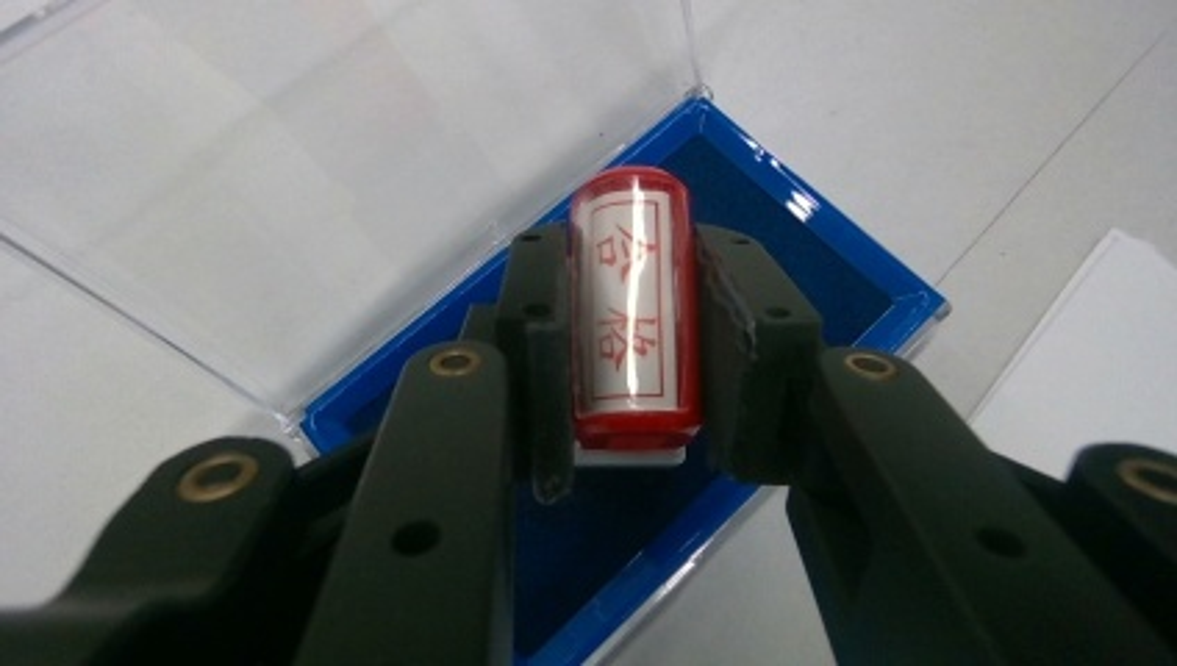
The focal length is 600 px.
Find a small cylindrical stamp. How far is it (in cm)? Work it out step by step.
Pixel: (634, 345)
Endpoints: (627, 167), (639, 455)
Size in pixels = sqrt((639 - 627)^2 + (455 - 167)^2) = 288 px
Real size ≈ 5.1 cm
Distance from the camera = focal length * real size / size in pixels = 600 * 5.1 / 288 = 10.6 cm
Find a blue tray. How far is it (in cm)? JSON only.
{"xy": [606, 545], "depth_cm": 12.9}
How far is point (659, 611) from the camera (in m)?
0.138
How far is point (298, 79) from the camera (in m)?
0.188
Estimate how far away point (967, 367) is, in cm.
15.2
